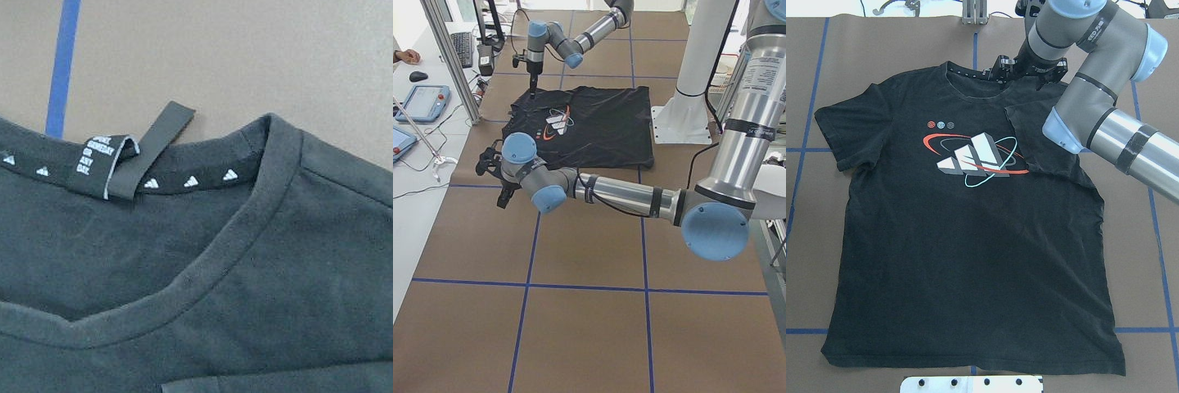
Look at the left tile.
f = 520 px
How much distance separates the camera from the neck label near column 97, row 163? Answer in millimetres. 253 millimetres.
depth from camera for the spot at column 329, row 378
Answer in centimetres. 23.3 centimetres.
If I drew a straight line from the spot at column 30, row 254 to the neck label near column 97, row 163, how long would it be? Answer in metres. 0.057 metres.
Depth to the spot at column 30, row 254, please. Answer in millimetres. 260 millimetres.
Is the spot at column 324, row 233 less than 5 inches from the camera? Nope.
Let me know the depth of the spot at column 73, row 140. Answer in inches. 10.6 inches.
